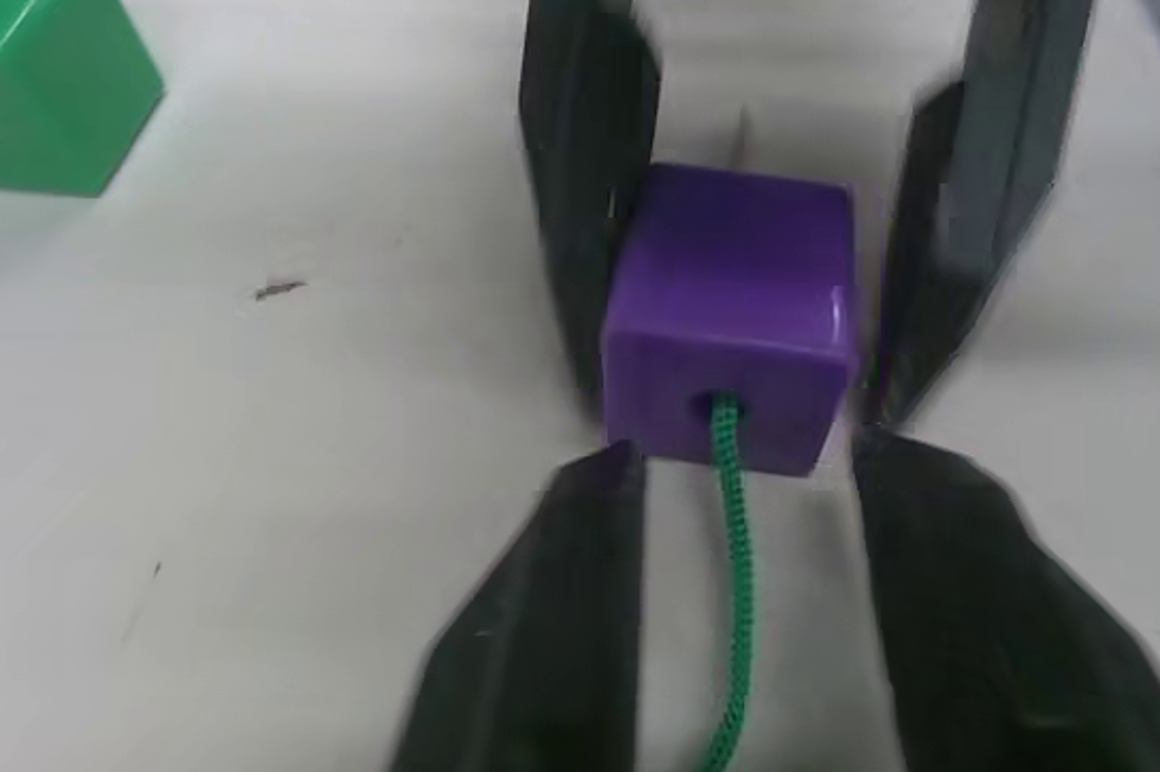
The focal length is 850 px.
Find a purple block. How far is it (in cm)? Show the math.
Position in the image: (734, 344)
Edge pixels: (608, 302), (855, 336)
Span in pixels = √((855 − 608)² + (336 − 302)²) = 249 px
Physical span ≈ 2.8 cm
Distance from the camera = focal length × physical span ÷ span in pixels = 850 × 2.8 ÷ 249 = 9.6 cm
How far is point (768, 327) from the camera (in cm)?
9.5
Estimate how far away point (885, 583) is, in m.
0.082
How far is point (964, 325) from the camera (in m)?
0.100
